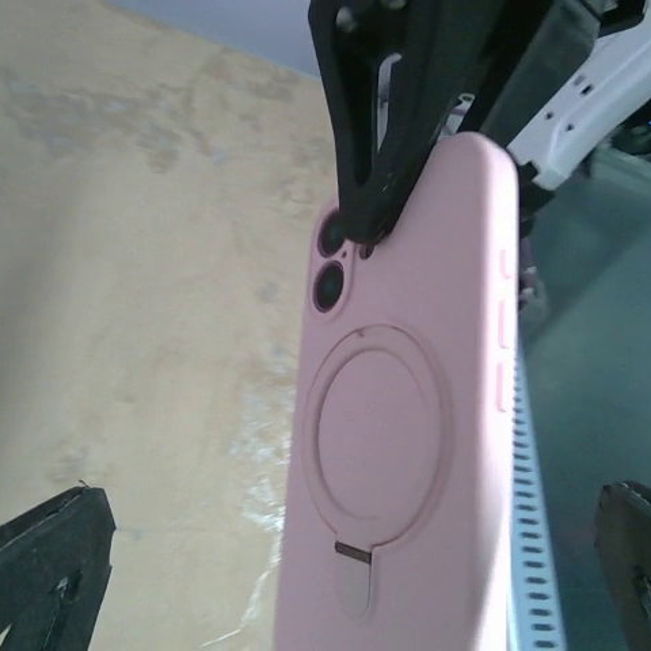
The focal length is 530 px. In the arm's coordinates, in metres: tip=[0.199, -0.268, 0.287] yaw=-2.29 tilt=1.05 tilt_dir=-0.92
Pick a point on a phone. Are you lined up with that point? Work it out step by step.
Phone: at (395, 563)
Spot straight below the gripper: (207, 620)
Gap right in the picture ≈ 0.021 m
Gap up in the picture ≈ -0.003 m
Picture right, in the arm's axes = (cos(yaw), sin(yaw)) = (cos(-2.29), sin(-2.29)) = (-0.659, -0.752)
Picture up, in the arm's axes = (-sin(yaw), cos(yaw)) = (0.752, -0.659)
Move = gap right × picture right + gap up × picture up = 0.021 × (-0.659, -0.752) + (-0.003) × (0.752, -0.659) = (-0.016, -0.014) m
Goal = tip + move = (0.199, -0.268) + (-0.016, -0.014) = (0.183, -0.282) m
Length of the move = √((-0.016)² + (-0.014)²) = 0.021 m
Lined up (within 0.02 m)? 0.021 ≥ 0.02, so no
